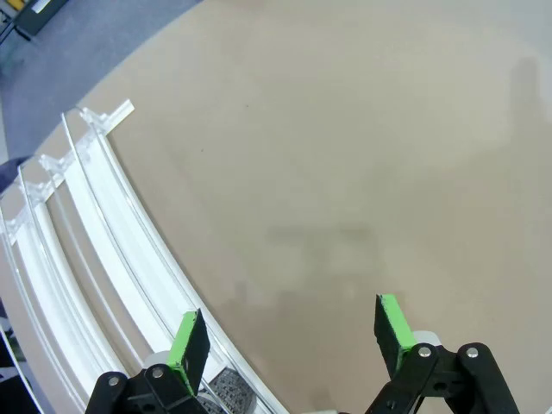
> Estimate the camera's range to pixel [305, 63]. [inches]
10.4 in
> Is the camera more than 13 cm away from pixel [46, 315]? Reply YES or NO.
YES
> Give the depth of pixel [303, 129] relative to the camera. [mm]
257 mm
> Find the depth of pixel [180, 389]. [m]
0.086 m
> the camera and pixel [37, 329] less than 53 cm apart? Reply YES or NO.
YES
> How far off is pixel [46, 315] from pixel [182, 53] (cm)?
32.7 cm
